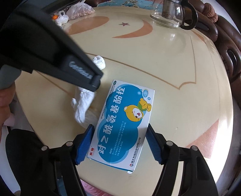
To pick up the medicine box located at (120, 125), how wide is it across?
5.8 cm

